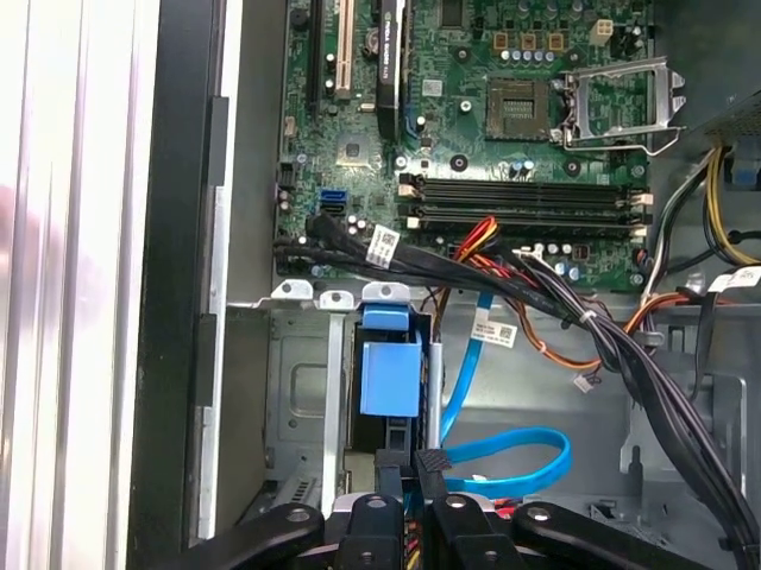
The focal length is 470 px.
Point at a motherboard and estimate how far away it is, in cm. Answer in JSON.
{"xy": [436, 115], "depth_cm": 31.5}
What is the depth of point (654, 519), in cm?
29.1
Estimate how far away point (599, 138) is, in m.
0.299
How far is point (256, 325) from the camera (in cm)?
28.8
